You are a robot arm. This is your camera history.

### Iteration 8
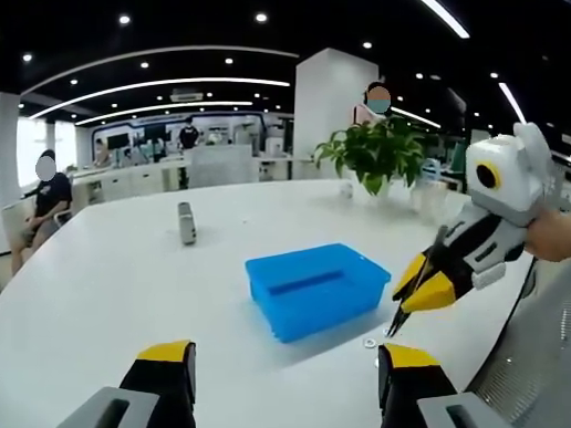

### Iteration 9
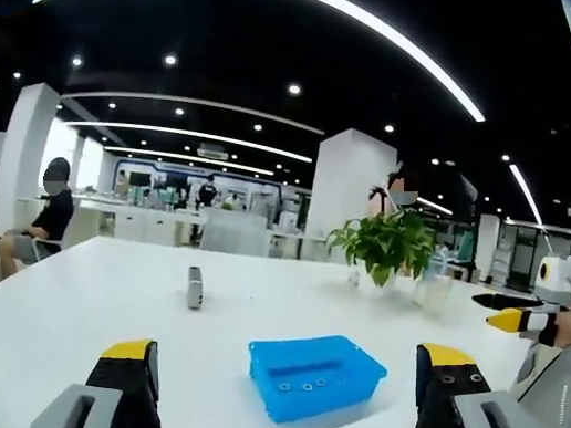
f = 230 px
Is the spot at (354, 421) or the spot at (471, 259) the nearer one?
spot at (354, 421)
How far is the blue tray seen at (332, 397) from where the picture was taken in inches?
8.3
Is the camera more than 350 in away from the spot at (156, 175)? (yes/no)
no
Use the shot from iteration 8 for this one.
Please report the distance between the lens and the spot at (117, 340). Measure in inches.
8.0
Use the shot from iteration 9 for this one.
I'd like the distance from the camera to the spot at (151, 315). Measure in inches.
14.8
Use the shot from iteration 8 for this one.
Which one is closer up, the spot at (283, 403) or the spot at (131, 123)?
spot at (283, 403)
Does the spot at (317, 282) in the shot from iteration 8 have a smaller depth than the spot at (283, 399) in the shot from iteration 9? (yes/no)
no
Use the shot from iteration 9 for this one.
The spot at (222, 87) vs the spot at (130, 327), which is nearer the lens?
spot at (130, 327)
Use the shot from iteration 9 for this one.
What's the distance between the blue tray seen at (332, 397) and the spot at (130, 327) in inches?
13.7
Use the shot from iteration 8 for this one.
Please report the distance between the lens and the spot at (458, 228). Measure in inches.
6.9
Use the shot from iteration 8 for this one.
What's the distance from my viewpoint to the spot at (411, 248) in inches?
19.0
